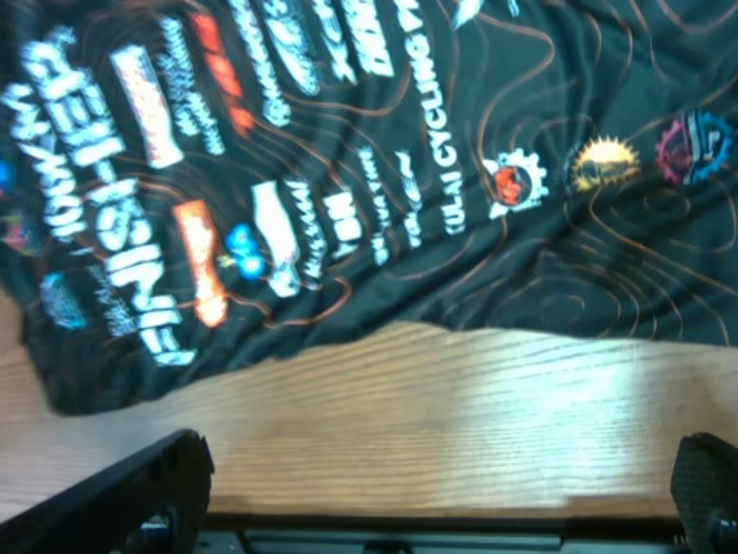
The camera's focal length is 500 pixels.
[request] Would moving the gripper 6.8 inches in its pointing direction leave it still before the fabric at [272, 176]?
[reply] Yes.
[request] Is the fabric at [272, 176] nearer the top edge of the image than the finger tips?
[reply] Yes.
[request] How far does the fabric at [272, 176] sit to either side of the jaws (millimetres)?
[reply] left: 124
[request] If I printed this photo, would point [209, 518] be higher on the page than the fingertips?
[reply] No.
